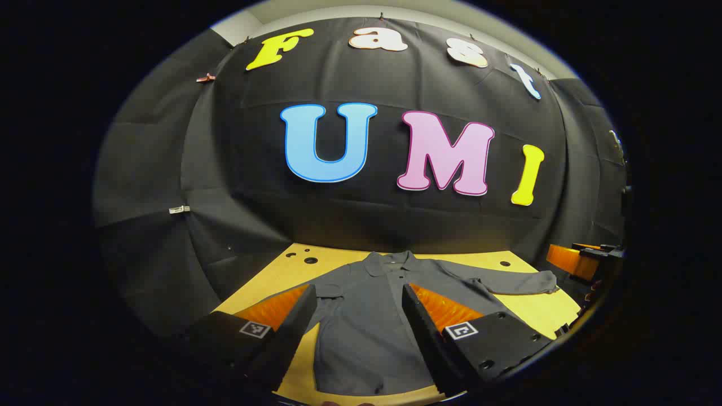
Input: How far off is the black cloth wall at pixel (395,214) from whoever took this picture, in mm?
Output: 647 millimeters
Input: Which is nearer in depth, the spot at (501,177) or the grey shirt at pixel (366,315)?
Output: the grey shirt at pixel (366,315)
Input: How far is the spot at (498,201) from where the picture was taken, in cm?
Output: 56.7 centimeters
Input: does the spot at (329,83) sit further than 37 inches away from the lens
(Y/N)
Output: N
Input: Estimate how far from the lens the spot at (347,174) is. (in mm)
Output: 598 millimeters
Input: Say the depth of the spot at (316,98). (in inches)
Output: 20.2 inches
